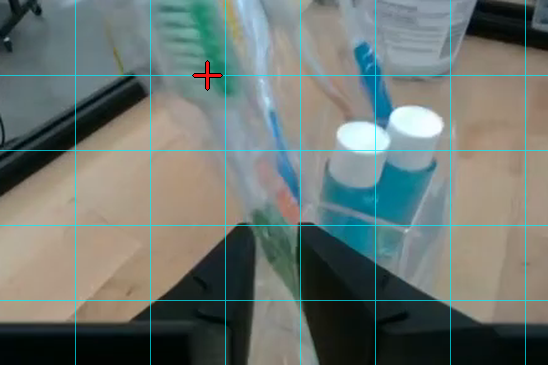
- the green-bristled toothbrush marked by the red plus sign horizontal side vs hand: left
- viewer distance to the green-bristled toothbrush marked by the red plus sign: 11 cm
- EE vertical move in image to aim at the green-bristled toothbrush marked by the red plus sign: up
